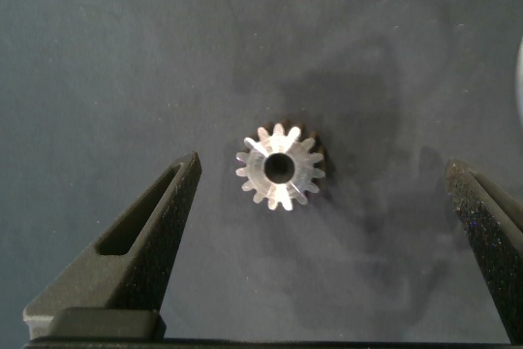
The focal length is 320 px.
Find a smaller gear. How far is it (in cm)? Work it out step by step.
Location: (281, 167)
Edges: (255, 191), (309, 138)
Size in the image = sqrt((309 - 255)**2 + (191 - 138)**2) = 76 px
True size ~ 3.6 cm
Depth = focal length * true size / size in the image = 320 * 3.6 / 76 = 15.2 cm
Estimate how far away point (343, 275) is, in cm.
18.6
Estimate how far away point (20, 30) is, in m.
0.164
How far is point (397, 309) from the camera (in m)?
0.189
